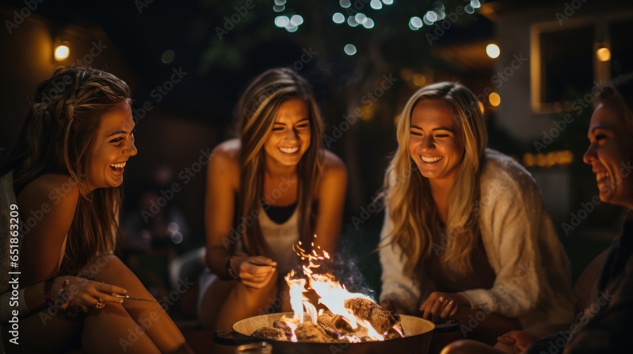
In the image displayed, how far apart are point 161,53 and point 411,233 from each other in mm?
13344

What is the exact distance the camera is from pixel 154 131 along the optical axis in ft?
44.1

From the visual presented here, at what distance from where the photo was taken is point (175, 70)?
15336 mm

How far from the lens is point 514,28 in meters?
13.0

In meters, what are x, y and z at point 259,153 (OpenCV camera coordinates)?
(-0.42, -0.17, 4.06)

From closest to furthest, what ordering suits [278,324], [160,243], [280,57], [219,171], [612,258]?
[612,258]
[278,324]
[219,171]
[160,243]
[280,57]

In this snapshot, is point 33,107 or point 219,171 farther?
point 219,171

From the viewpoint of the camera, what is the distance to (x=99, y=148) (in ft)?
9.48

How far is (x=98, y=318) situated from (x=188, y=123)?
12.6m

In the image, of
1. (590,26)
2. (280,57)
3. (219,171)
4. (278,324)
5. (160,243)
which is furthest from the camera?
(280,57)

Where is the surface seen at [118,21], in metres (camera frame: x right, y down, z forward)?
(-4.54, -3.56, 12.64)

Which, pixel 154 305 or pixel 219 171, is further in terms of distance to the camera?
pixel 219 171

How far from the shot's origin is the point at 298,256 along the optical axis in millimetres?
4164

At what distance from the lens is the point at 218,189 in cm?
406

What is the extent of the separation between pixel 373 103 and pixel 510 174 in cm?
1185

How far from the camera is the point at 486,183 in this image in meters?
3.55

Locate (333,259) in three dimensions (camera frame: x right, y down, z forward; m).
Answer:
(0.11, 0.56, 3.77)

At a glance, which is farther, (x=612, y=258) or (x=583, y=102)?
(x=583, y=102)

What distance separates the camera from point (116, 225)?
3352 mm

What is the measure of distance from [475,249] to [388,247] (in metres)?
0.60

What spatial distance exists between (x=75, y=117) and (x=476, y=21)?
49.9 ft

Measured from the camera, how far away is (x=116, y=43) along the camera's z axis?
35.4ft

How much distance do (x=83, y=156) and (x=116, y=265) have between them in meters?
0.59
